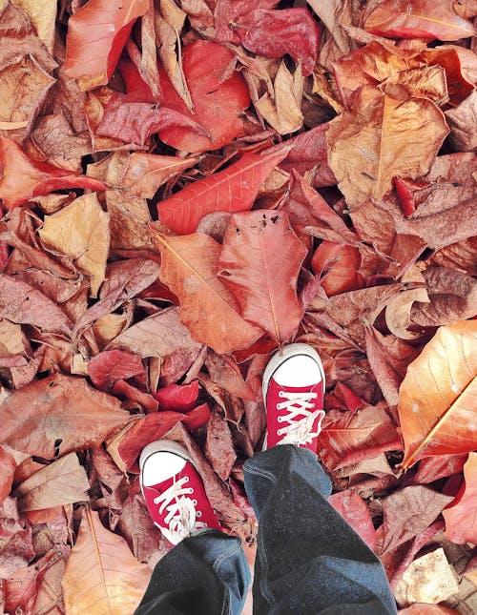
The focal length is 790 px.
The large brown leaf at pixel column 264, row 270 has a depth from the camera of 1.22 m.
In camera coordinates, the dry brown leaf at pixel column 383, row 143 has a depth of 1.21 m.
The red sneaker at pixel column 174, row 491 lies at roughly 1.38 m from the camera.
